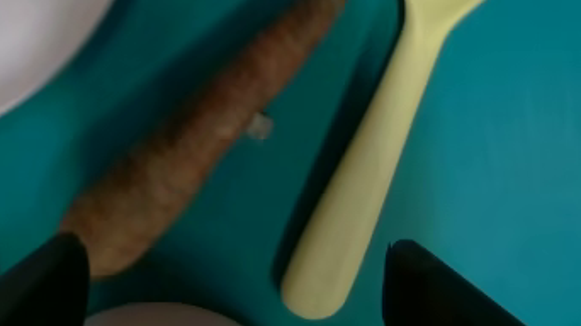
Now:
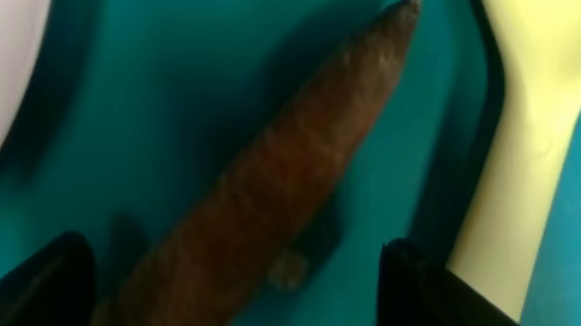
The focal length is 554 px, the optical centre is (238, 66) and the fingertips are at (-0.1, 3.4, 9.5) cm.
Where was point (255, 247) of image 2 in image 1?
[246, 101]
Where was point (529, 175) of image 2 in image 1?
[411, 76]
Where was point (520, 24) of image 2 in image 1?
out of view
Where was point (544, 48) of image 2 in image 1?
out of view
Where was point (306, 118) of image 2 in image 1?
[284, 24]
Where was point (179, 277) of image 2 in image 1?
[198, 117]
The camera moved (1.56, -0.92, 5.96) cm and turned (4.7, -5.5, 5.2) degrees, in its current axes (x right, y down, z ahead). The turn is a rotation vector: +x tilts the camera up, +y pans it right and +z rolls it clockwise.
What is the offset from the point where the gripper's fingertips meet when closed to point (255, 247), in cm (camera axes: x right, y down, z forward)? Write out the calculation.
In image 1: (246, 101)
Lens distortion: small
With the camera's turn undone = (246, 101) rotated by (-4.7, 5.5, -5.2) degrees = (305, 144)
Disparity in y = 144 - 247 = -103 px
Pixels from centre = 144 - 66 = 78 px
Depth = (focal length · move down - pixels from centre · move ahead) / disparity = (554 · (-0.92) - 78 · 5.96) / (-103) = (-509.68 - 464.88) / (-103) = -974.56 / (-103) = 9.5 cm
Right of the camera = (x - centre x) · depth / focal length = (255 - 238) · 9.5 / 554 = 0.3 cm
Down from the camera = (y - centre y) · depth / focal length = (247 - 66) · 9.5 / 554 = 3.1 cm
Offset = (right, down, depth) - fingertips = (0.3, 3.1, 9.5) - (-0.1, 3.4, 9.5) = (0.4, -0.3, 0.0) cm
Would closing now pinch that exact spot? yes
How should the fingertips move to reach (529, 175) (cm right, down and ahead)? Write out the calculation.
In image 1: (411, 76)
Lens distortion: small
With the camera's turn undone = (411, 76) rotated by (-4.7, 5.5, -5.2) degrees = (474, 104)
Disparity in y = 104 - 175 = -71 px
Pixels from centre = 104 - 66 = 38 px
Depth = (focal length · move down - pixels from centre · move ahead) / disparity = (554 · (-0.92) - 38 · 5.96) / (-71) = (-509.68 - 226.48) / (-71) = -736.16 / (-71) = 10.4 cm
Right of the camera = (x - centre x) · depth / focal length = (529 - 238) · 10.4 / 554 = 5.5 cm
Down from the camera = (y - centre y) · depth / focal length = (175 - 66) · 10.4 / 554 = 2.0 cm
Offset = (right, down, depth) - fingertips = (5.5, 2.0, 10.4) - (-0.1, 3.4, 9.5) = (5.6, -1.4, 0.9) cm
Would closing now pinch that exact spot? no
